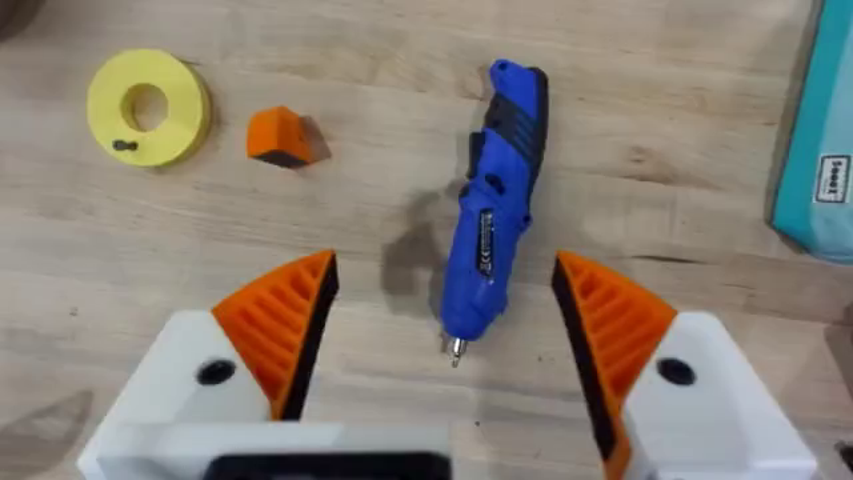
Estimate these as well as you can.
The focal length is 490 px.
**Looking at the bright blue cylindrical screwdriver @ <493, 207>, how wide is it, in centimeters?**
5.4 centimeters

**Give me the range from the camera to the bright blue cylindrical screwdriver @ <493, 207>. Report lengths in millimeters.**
346 millimeters

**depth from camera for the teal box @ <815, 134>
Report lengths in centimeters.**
35.7 centimeters

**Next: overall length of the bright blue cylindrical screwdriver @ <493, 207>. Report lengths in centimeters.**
20.1 centimeters

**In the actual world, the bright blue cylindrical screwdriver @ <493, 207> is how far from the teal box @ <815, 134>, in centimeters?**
24.3 centimeters

